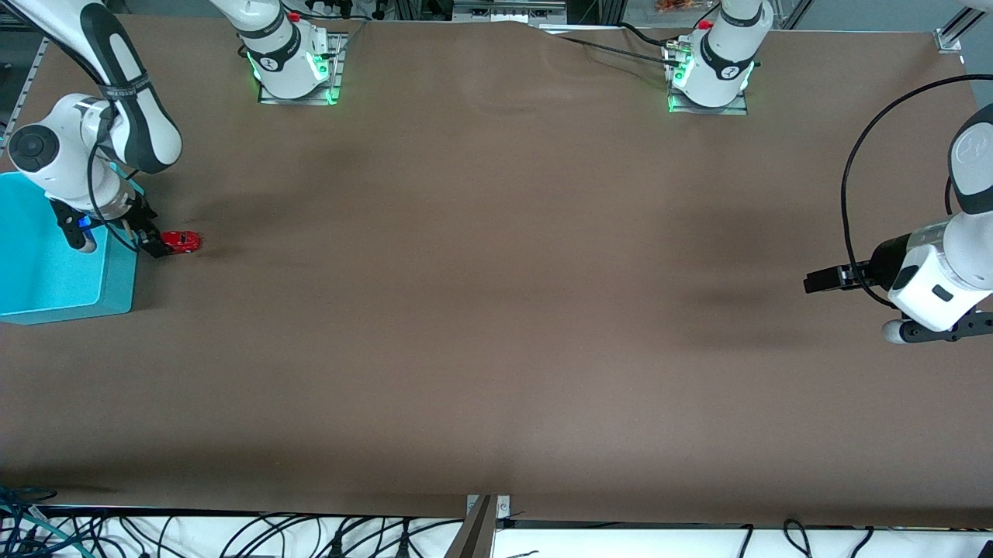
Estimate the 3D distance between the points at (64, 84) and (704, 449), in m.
1.738
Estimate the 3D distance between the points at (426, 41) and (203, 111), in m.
0.578
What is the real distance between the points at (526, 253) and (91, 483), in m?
0.970
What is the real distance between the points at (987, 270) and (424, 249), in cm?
90.4
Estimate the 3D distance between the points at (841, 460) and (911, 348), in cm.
29.6
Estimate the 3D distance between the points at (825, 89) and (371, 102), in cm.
113.2
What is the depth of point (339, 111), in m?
1.234
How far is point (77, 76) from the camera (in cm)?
128.4
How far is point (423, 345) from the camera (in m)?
1.060
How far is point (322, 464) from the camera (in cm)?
98.1
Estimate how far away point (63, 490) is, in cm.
97.1
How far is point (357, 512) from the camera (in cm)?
95.4
